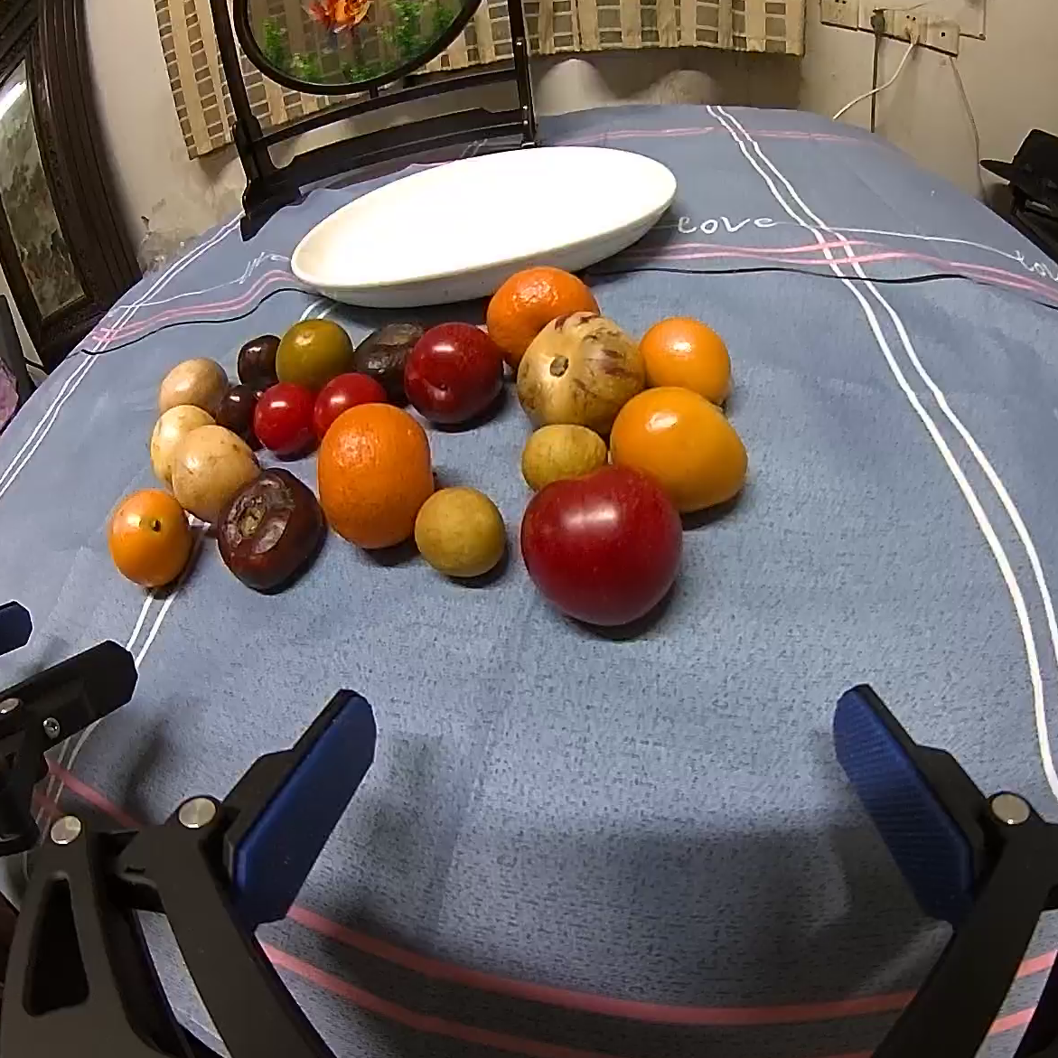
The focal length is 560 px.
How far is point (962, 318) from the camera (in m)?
0.234
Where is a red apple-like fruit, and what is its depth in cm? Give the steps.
Location: (600, 543)
Edge pixels: (530, 575), (680, 523)
Size in the image = √((680 - 530)² + (575 - 523)²) = 159 px
Real size ≈ 3.9 cm
Depth = focal length × real size / size in the image = 560 × 3.9 / 159 = 13.7 cm
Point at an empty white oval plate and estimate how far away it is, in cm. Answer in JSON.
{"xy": [485, 215], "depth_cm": 35.2}
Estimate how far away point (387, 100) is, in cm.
44.3
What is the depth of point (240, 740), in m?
0.130
